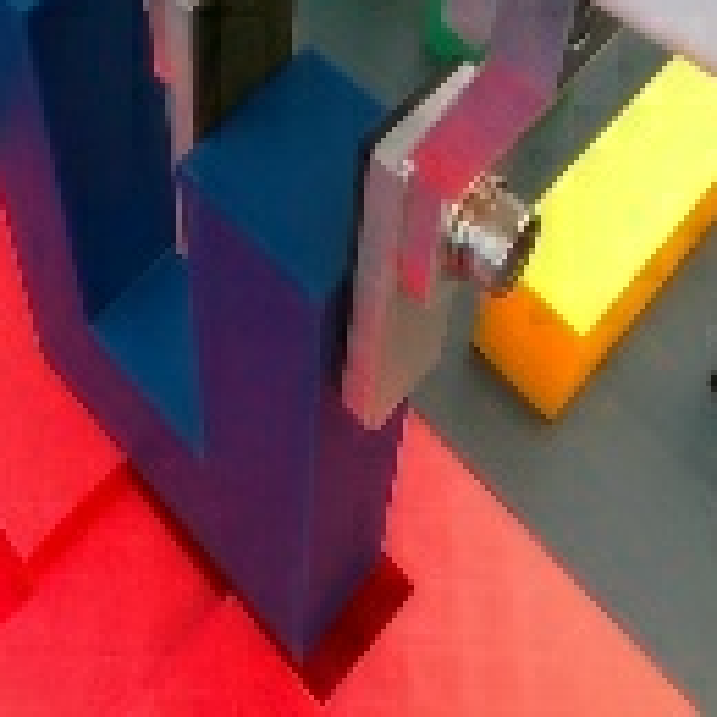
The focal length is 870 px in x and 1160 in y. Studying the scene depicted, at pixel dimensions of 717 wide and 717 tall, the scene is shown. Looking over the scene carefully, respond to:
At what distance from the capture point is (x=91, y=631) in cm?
21.0

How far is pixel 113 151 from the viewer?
182 mm

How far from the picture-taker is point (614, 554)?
290 millimetres

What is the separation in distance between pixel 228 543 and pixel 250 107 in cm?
8.1

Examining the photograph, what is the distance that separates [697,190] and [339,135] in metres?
0.213

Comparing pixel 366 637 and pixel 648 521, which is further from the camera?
pixel 648 521

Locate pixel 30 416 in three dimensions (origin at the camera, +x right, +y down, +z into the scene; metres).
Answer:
(-0.089, 0.012, 0.227)

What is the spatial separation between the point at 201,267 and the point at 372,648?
9.4cm

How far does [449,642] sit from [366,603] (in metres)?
0.029

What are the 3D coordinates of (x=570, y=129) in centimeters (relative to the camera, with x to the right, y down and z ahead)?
(8.8, -7.1, 38.4)

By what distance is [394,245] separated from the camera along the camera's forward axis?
118mm

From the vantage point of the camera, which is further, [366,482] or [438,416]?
[438,416]

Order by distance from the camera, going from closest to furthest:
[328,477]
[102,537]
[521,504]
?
[328,477]
[102,537]
[521,504]

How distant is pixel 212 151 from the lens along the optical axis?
0.138 metres

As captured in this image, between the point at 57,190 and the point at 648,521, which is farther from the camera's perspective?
the point at 648,521

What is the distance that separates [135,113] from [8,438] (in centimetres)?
8.2

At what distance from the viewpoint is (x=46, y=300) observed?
0.695 ft

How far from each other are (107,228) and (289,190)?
0.238 feet

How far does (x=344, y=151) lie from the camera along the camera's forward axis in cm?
14.0

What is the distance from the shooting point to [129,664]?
208 millimetres

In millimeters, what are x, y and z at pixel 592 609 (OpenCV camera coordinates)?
(58, 47, 219)

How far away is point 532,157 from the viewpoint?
37.3cm

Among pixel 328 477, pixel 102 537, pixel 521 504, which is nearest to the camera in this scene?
pixel 328 477
